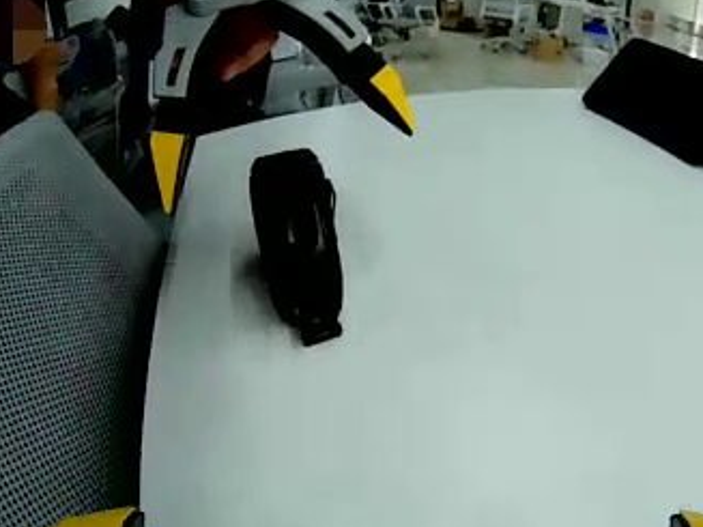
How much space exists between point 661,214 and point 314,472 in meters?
0.35

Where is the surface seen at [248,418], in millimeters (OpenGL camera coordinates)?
(-53, -77, -216)

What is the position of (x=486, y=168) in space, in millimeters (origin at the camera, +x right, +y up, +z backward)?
(125, 90, -407)

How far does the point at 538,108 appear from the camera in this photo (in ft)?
1.82

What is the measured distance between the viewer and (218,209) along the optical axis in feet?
1.28

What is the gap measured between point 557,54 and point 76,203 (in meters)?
4.27

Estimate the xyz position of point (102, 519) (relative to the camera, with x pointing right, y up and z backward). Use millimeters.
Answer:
(-66, -62, -90)

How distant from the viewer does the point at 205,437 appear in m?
0.21

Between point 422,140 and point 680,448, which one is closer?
point 680,448

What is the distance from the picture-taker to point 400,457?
19.1cm

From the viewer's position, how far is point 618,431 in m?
0.18

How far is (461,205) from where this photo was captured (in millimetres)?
357

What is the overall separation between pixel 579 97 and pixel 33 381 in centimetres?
73.6

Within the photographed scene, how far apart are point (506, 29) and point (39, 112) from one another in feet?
14.32

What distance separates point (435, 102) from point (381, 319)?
415 millimetres

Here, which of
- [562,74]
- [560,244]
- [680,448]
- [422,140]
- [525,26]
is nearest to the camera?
[680,448]

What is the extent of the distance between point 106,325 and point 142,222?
0.13 meters

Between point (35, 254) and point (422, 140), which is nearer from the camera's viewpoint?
point (35, 254)

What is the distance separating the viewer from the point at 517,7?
3505 mm

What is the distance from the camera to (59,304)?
9.69 inches

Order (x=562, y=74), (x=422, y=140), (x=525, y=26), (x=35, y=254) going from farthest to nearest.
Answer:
(x=525, y=26), (x=562, y=74), (x=422, y=140), (x=35, y=254)

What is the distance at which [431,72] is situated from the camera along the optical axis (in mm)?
3145

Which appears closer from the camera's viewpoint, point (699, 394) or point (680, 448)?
point (680, 448)
